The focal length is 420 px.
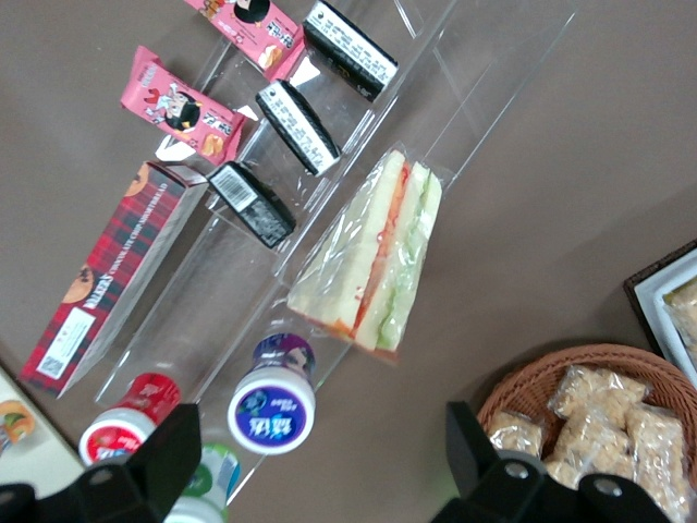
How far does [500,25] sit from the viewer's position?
1.434 ft

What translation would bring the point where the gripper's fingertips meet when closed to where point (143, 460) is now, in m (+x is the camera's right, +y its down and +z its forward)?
(-0.043, -0.003, -0.050)

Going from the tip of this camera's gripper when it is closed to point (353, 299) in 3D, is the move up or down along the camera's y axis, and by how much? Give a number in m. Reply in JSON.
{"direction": "up", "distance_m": 0.033}

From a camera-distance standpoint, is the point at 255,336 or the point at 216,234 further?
the point at 255,336

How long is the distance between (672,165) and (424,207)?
1.227 feet

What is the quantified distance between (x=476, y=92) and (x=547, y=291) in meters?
0.25

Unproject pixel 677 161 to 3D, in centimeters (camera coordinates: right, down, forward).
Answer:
(37.3, -11.5, 47.7)

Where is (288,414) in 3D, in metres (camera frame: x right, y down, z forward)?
(-0.041, 0.097, 0.266)

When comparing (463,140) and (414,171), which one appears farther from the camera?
(463,140)

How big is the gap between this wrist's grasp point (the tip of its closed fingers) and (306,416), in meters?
0.12

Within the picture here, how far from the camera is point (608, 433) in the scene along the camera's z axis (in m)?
0.47

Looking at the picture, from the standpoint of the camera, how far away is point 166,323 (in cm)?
48.8

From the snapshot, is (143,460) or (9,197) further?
(9,197)

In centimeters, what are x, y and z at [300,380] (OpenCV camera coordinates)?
(-3.5, 7.7, 27.3)

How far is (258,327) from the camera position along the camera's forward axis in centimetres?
49.5

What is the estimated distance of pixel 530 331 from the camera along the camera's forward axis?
20.33 inches

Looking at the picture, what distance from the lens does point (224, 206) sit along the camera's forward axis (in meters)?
0.46

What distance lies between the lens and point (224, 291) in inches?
18.99

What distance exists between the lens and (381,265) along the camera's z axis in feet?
0.83

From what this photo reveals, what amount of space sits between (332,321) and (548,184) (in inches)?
14.38

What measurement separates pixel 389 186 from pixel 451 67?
0.24 metres

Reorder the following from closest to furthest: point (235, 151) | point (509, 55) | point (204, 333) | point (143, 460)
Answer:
1. point (143, 460)
2. point (235, 151)
3. point (509, 55)
4. point (204, 333)

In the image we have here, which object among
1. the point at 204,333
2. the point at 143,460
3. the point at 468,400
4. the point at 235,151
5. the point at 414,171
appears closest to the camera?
the point at 143,460

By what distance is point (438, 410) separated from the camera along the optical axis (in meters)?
0.53

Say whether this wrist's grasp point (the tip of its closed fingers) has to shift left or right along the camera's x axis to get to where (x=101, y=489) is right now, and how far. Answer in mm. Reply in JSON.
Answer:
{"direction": "left", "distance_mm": 45}

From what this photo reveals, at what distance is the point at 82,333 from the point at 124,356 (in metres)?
0.13

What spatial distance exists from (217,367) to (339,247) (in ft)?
0.98
